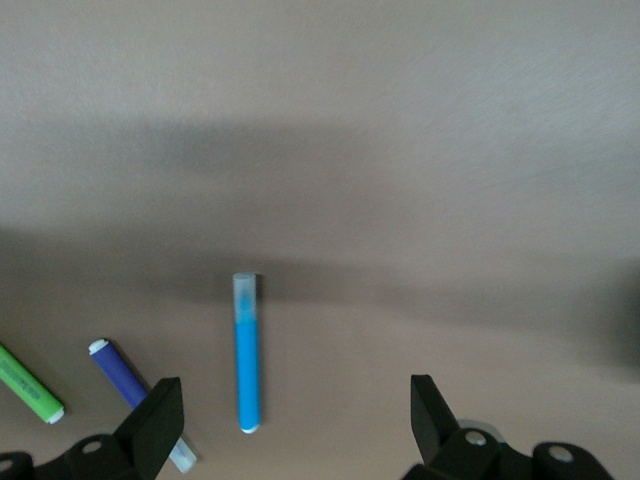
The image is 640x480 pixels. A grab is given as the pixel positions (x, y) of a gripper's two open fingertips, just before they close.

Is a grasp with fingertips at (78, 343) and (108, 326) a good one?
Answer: No

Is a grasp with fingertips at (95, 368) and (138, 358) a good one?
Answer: Yes

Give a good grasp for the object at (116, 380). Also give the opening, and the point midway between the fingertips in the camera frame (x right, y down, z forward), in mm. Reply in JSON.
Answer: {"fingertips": [[90, 375], [147, 357]], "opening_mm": 58, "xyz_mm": [-167, 102, 314]}

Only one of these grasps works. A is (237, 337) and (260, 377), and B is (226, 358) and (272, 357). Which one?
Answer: B

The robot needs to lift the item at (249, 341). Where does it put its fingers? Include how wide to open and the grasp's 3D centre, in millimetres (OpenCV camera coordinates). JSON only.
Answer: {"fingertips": [[215, 356], [284, 359]], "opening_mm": 55, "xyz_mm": [-56, 89, 296]}

